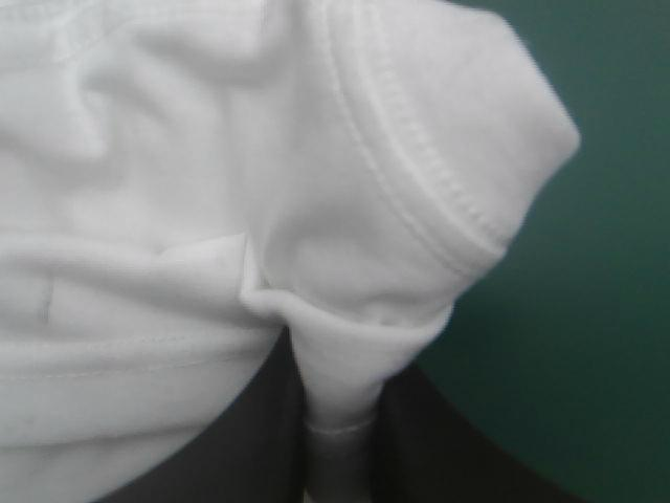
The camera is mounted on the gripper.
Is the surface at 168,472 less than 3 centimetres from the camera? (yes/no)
No
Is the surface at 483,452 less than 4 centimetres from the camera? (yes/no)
No
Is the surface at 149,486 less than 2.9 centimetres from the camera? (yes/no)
No
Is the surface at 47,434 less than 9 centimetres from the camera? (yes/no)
No
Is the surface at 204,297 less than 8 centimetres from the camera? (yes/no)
No
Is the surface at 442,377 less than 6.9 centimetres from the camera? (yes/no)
No
